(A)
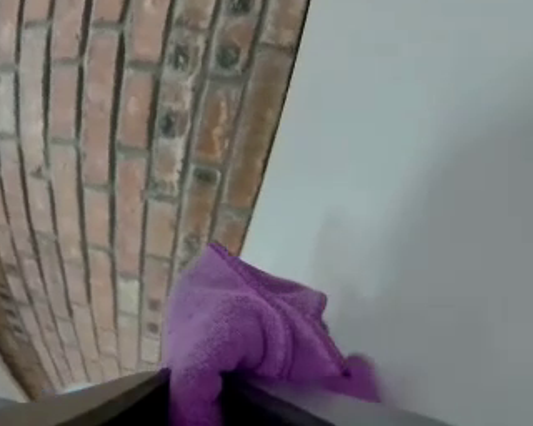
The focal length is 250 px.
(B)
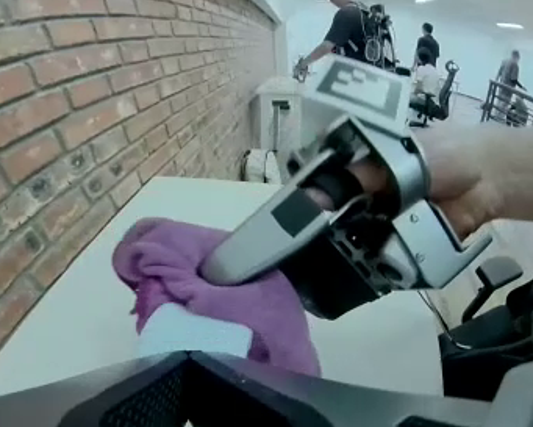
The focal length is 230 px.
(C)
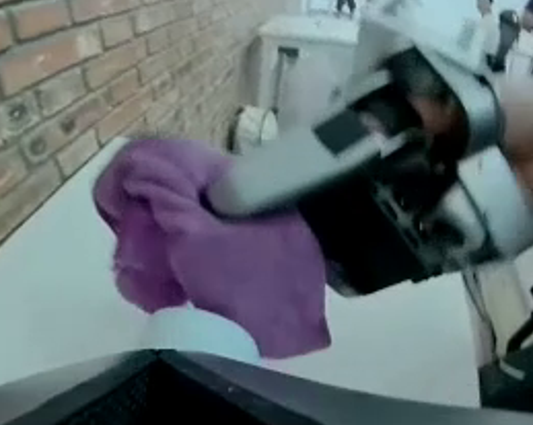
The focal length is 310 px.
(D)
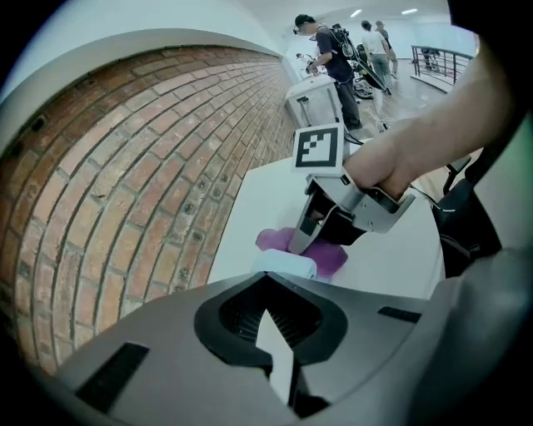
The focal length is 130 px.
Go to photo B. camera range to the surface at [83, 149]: 35 cm
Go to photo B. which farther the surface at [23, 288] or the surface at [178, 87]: the surface at [178, 87]
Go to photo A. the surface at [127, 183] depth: 37 cm
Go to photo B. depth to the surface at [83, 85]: 33 cm
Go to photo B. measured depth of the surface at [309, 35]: 329 cm
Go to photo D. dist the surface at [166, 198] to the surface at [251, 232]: 28 cm
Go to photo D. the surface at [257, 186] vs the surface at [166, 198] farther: the surface at [257, 186]
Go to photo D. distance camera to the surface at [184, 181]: 35 cm
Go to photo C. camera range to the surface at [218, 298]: 13 cm
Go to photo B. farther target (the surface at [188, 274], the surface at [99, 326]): the surface at [99, 326]
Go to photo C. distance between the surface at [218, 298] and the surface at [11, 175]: 38 cm
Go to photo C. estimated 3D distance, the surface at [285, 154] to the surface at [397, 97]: 7 cm
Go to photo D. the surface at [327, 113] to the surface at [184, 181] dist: 293 cm
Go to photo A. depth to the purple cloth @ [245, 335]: 9 cm
